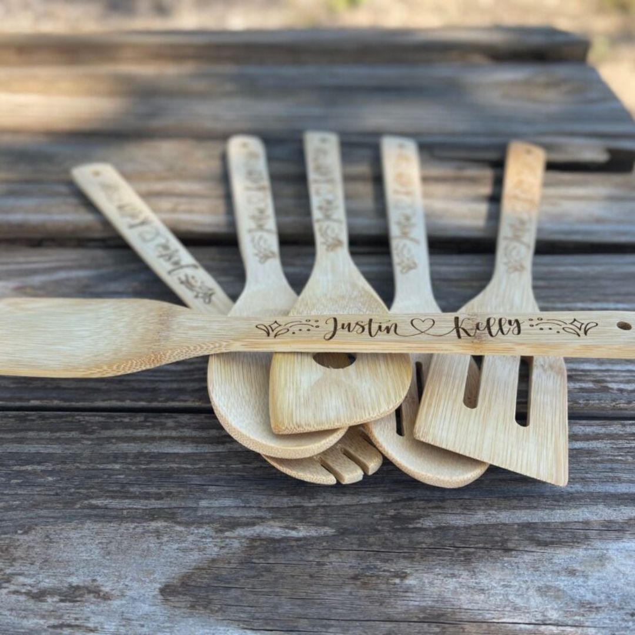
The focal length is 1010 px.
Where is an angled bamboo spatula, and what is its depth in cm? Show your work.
Pixel: (503, 373)
Edge pixels: (498, 464), (523, 144)
Span in the image = sqrt((523 - 498)^2 + (464 - 144)^2) = 321 px
Actual span: about 16.0 cm
Depth = focal length * actual span / span in the image = 1010 * 16.0 / 321 = 50.3 cm
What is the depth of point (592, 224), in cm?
66.1
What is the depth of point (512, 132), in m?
0.763
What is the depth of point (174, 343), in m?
0.509
